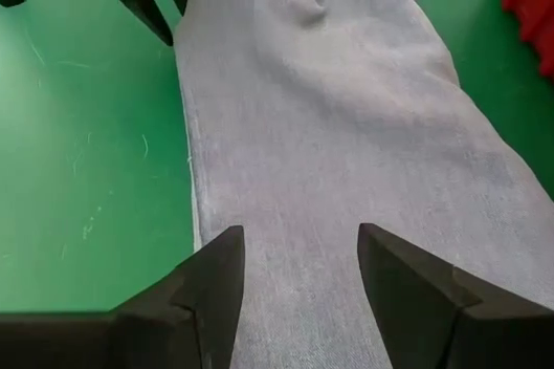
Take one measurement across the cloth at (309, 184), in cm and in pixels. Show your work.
True size ≈ 20.4 cm
Edge pixels: (196, 200), (520, 157)
Size in the image = sqrt((520 - 196)^2 + (200 - 157)^2) = 327 px
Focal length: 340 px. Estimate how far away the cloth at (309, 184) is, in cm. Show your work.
Distance from the camera = focal length * true size / size in the image = 340 * 20.4 / 327 = 21.2 cm
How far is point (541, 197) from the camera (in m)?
0.198
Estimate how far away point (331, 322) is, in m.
0.185
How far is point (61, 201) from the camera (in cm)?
23.2
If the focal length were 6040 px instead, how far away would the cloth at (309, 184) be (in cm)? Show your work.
Distance from the camera = focal length * true size / size in the image = 6040 * 20.4 / 327 = 376.8 cm
